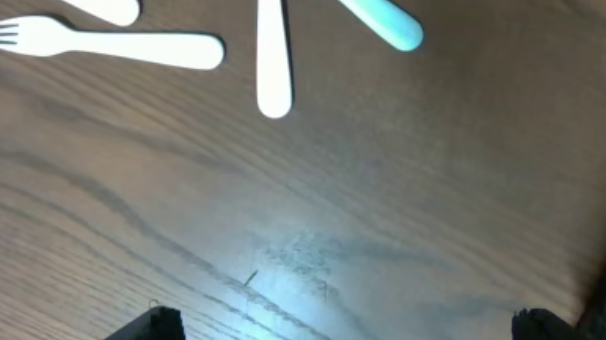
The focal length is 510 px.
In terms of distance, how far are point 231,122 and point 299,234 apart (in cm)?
8.6

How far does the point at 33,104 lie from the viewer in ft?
1.186

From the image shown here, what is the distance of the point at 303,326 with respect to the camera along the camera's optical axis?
34.0cm

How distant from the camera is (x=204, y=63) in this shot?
0.342 metres

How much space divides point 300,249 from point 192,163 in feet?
0.302

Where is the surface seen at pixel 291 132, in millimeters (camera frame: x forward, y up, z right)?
(337, 25, -7)

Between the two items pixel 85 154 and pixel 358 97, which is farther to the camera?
pixel 85 154

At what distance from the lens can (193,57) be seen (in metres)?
0.343

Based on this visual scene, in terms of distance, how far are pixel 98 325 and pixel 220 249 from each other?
0.329 feet

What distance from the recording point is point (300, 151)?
0.337 meters

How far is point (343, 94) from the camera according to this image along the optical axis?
1.089ft

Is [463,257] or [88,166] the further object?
[88,166]

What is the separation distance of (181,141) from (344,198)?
0.115 metres

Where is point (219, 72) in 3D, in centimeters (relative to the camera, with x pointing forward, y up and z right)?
(34.3, 6.5, -5.5)

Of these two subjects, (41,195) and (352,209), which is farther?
(41,195)

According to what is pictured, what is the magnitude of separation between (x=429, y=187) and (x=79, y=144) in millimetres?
237

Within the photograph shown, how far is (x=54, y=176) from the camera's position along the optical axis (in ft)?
1.184

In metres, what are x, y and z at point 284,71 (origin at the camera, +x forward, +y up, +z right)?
(0.333, 0.065, -0.011)

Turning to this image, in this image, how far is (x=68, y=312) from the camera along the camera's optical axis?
14.29 inches

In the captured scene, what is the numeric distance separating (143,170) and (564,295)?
0.288 m

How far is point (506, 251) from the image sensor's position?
32.0 centimetres
